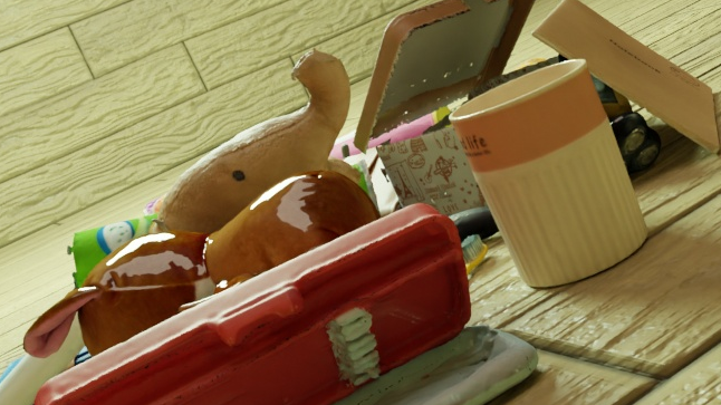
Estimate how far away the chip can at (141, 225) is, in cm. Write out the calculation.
Edge pixels: (71, 257), (368, 164)
True span across the line of sight ≈ 24.4 cm
Apparent span = √((368 - 71)² + (257 - 164)²) = 311 px
Focal length ≈ 1020 px
Depth = focal length × true span / apparent span = 1020 × 24.4 / 311 = 80.0 cm
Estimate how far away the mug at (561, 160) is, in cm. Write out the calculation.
Edge pixels: (514, 78), (593, 275)
True span across the line of sight ≈ 12.2 cm
Apparent span = √((593 - 514)² + (275 - 78)²) = 212 px
Depth = focal length × true span / apparent span = 1020 × 12.2 / 212 = 58.7 cm
